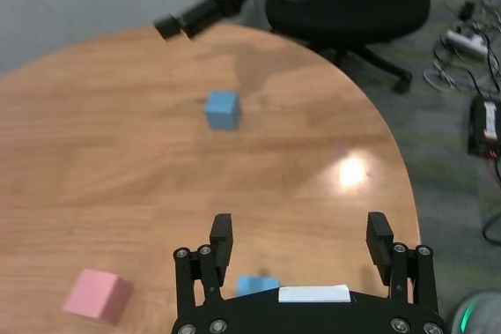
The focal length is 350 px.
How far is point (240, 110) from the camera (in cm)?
39.2
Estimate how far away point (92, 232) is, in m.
0.317
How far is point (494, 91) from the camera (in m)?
1.370
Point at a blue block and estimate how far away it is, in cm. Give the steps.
Location: (224, 112)
Endpoints: (222, 92), (222, 129)
Span in the image = 129 − 92 = 37 px
Actual span ≈ 4.1 cm
Depth = focal length × actual span / span in the image = 350 × 4.1 / 37 = 38.8 cm
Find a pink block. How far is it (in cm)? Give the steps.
Location: (99, 297)
Endpoints: (73, 288), (126, 303)
Span in the image = √((126 − 73)² + (303 − 288)²) = 55 px
Actual span ≈ 4.1 cm
Depth = focal length × actual span / span in the image = 350 × 4.1 / 55 = 26.1 cm
